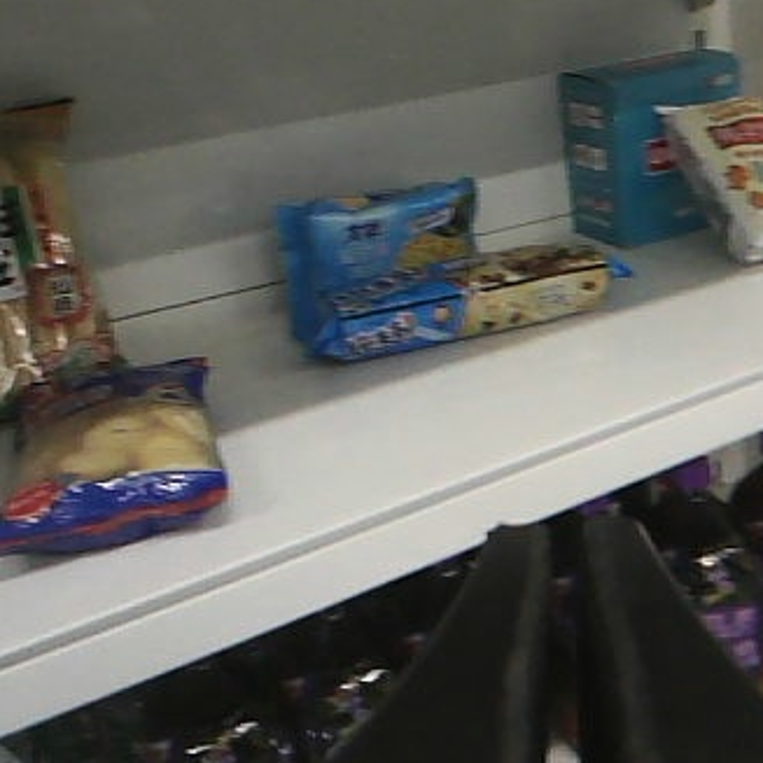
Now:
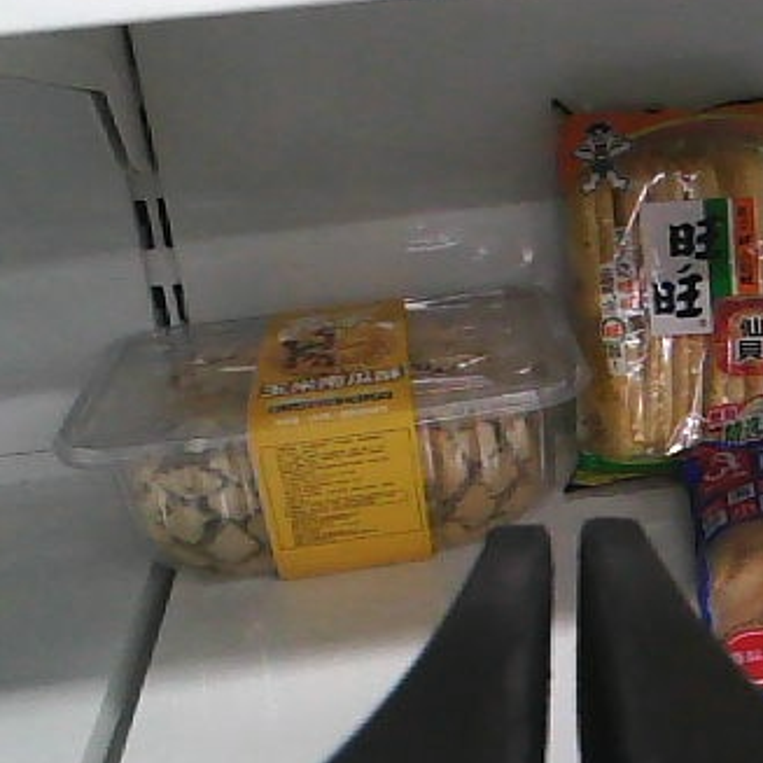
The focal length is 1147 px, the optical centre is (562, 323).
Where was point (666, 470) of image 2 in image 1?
[3, 414]
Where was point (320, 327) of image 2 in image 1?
out of view
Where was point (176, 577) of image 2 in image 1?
out of view
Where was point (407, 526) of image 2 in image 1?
out of view
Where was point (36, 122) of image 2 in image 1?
out of view
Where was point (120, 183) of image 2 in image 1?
out of view
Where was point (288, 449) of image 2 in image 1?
out of view
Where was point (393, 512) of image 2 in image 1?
out of view
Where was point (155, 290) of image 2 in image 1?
out of view
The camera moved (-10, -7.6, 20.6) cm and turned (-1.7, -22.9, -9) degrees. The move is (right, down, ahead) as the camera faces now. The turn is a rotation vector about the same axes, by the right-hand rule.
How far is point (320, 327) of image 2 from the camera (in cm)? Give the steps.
Same point in image 1: out of view, so can't triangulate
Estimated depth ≈ 60.0 cm
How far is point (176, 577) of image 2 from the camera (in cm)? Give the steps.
Same point in image 1: out of view, so can't triangulate
Estimated depth ≈ 57.5 cm
